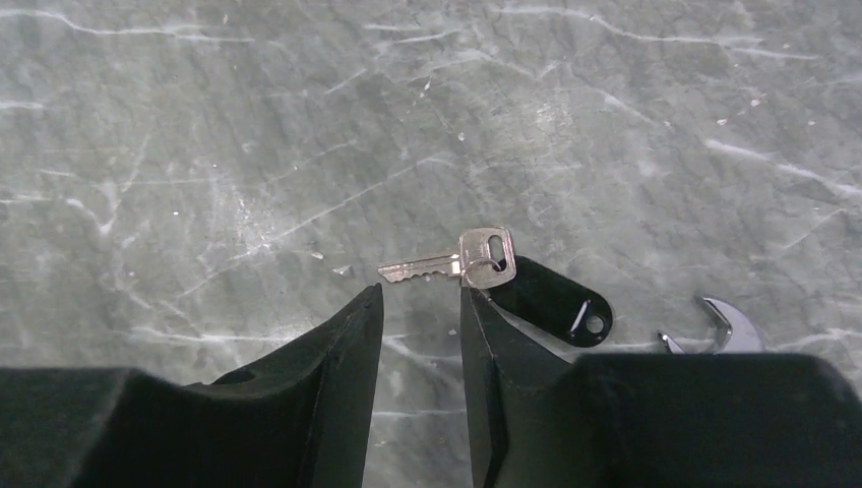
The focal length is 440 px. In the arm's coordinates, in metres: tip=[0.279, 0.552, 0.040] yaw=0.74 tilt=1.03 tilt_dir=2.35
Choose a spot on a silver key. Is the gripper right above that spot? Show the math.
Silver key: pixel (468, 261)
Going straight down, the gripper lands at: (429, 299)
Gap right in the image ≈ 0.016 m
Gap up in the image ≈ 0.014 m
Image right, in the arm's axes = (cos(yaw), sin(yaw)) = (cos(0.74), sin(0.74)) = (0.738, 0.674)
Image up, in the arm's axes = (-sin(yaw), cos(yaw)) = (-0.674, 0.738)
Move = gap right × image right + gap up × image up = 0.016 × (0.738, 0.674) + 0.014 × (-0.674, 0.738) = (0.002, 0.021) m
Goal = tip + move = (0.279, 0.552) + (0.002, 0.021) = (0.281, 0.573) m
Length of the move = √(0.002² + 0.021²) = 0.021 m
Lined up (within 0.02 m)? 0.021 ≥ 0.02, so no
